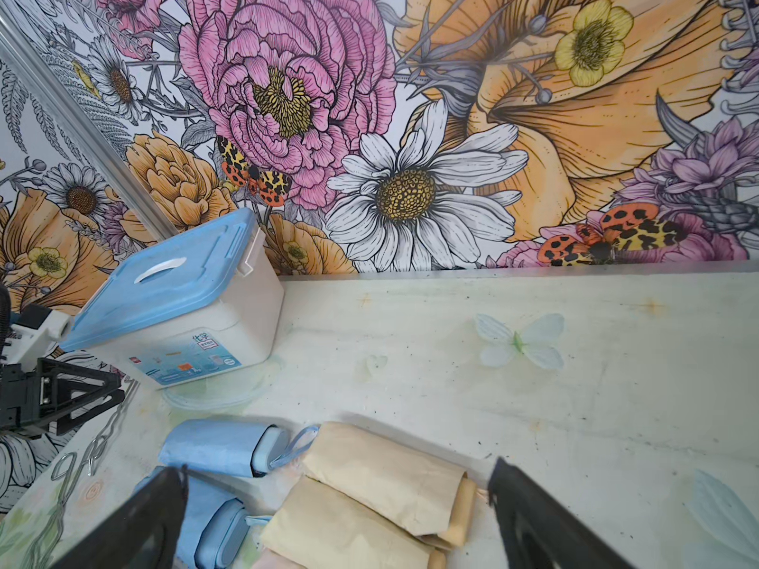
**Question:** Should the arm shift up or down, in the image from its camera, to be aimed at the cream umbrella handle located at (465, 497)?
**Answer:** down

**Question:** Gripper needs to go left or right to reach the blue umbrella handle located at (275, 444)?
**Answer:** left

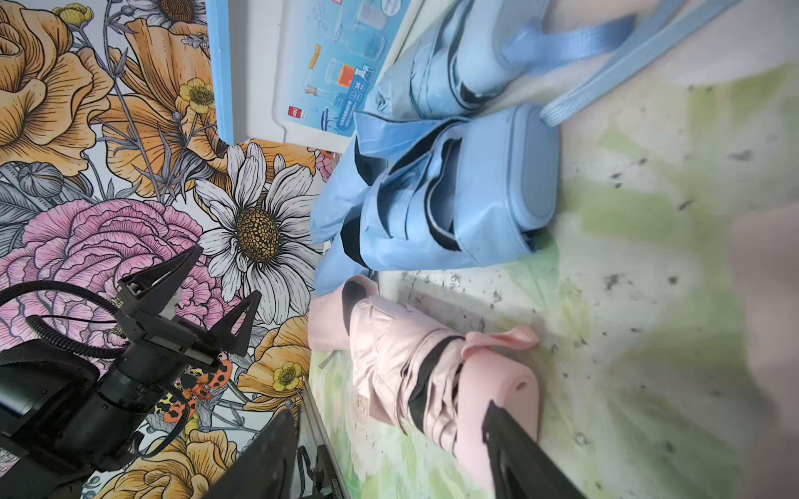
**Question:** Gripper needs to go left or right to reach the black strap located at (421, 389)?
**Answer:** right

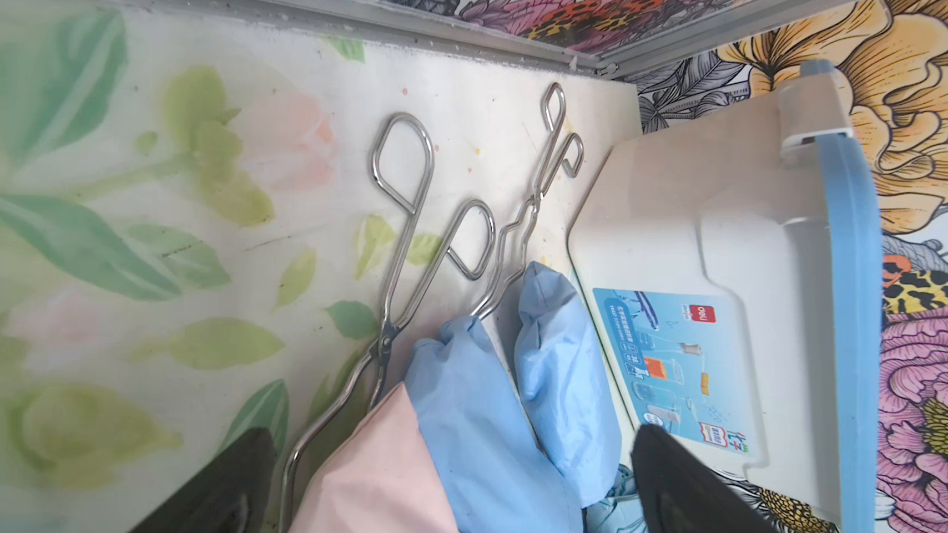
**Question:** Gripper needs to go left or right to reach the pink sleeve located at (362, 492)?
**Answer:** left

